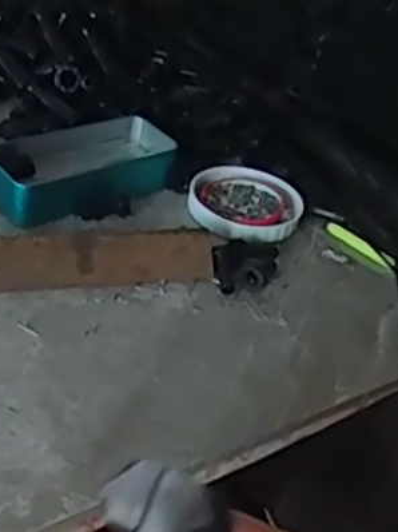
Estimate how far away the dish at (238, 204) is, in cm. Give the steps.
Edge pixels: (188, 193), (303, 212)
True span ≈ 9.3 cm
Span in pixels = √((303 - 188)² + (212 - 193)²) = 117 px
Focal length ≈ 760 px
Depth = focal length · true span / span in pixels = 760 · 9.3 / 117 = 60.4 cm
